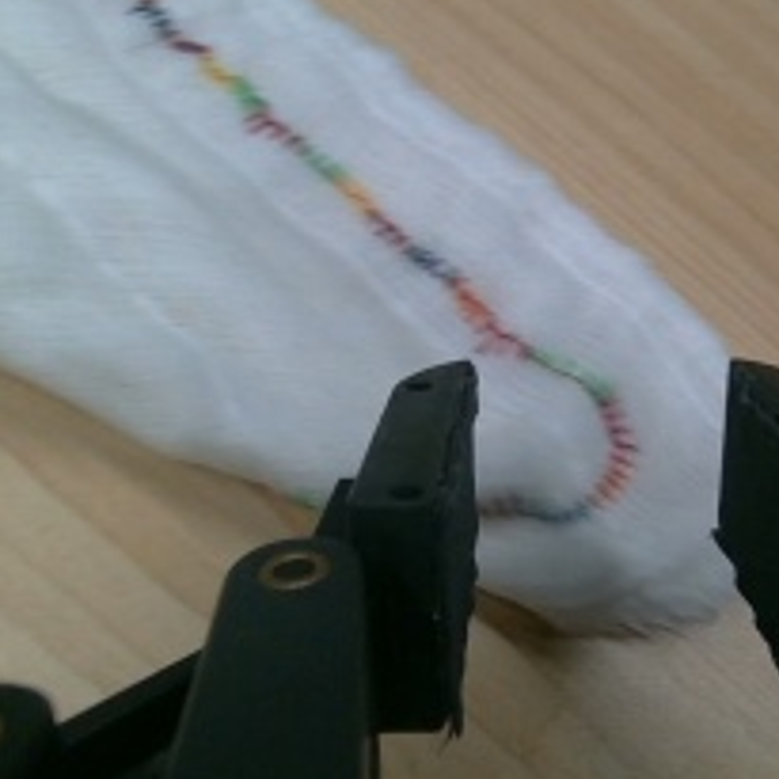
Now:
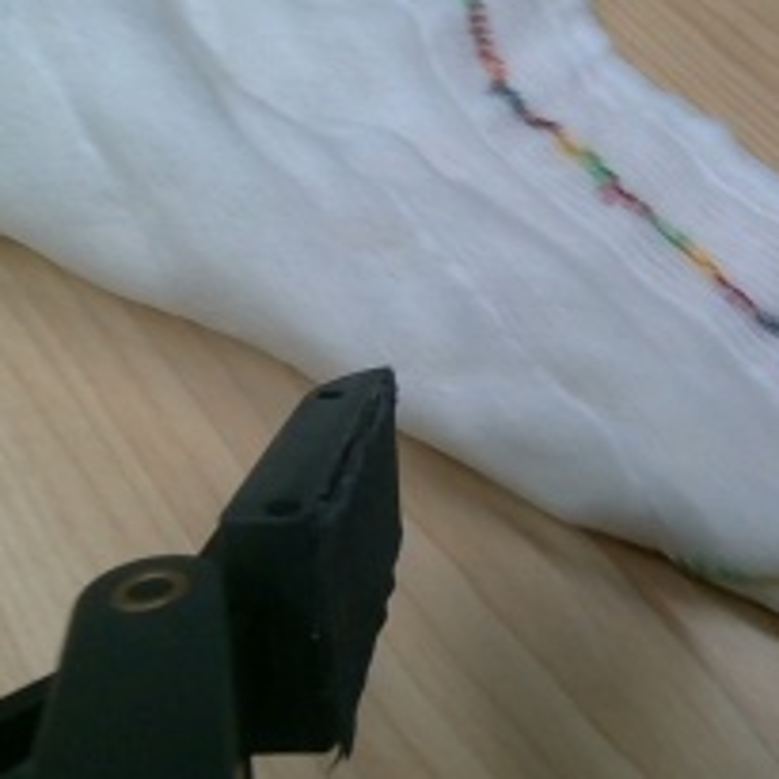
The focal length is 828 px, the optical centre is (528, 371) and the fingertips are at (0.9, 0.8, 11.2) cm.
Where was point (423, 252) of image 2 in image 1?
[0, 166]
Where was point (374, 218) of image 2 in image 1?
out of view
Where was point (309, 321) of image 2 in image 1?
out of view
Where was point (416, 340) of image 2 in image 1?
out of view
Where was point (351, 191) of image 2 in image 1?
out of view
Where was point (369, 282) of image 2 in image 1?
out of view
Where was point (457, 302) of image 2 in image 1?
[40, 221]
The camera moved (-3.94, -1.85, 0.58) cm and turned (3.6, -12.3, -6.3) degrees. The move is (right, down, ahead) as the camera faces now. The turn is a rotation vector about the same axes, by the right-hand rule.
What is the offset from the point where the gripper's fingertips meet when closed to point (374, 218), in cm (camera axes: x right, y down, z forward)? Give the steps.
Same point in image 1: out of view, so can't triangulate
Estimated depth ~ 14.7 cm
Right of the camera = (x - centre x) * depth / focal length = (374 - 528) * 14.7 / 828 = -2.7 cm
Down from the camera = (y - centre y) * depth / focal length = (218 - 371) * 14.7 / 828 = -2.7 cm
From the fingertips = (right, down, depth) - fingertips = (-2.7, -2.7, 14.7) - (0.9, 0.8, 11.2) = (-3.6, -3.5, 3.5) cm
Would the fingertips close on that exact spot? no
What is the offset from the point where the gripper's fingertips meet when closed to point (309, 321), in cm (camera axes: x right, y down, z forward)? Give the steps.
Same point in image 1: out of view, so can't triangulate
Estimated depth ~ 13.8 cm
Right of the camera = (x - centre x) * depth / focal length = (309 - 528) * 13.8 / 828 = -3.7 cm
Down from the camera = (y - centre y) * depth / focal length = (321 - 371) * 13.8 / 828 = -0.8 cm
From the fingertips = (right, down, depth) - fingertips = (-3.7, -0.8, 13.8) - (0.9, 0.8, 11.2) = (-4.6, -1.6, 2.6) cm
Would the fingertips close on that exact spot? no
